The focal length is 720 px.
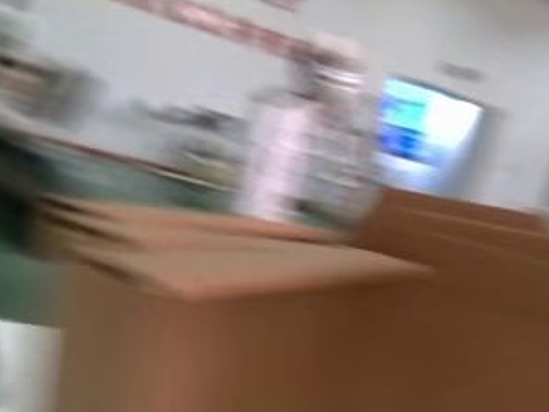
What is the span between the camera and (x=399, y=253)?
0.390 m

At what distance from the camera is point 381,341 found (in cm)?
39.2

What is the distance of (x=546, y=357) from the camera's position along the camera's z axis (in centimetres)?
32.6

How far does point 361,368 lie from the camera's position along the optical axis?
0.401 m

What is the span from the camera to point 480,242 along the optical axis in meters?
0.359
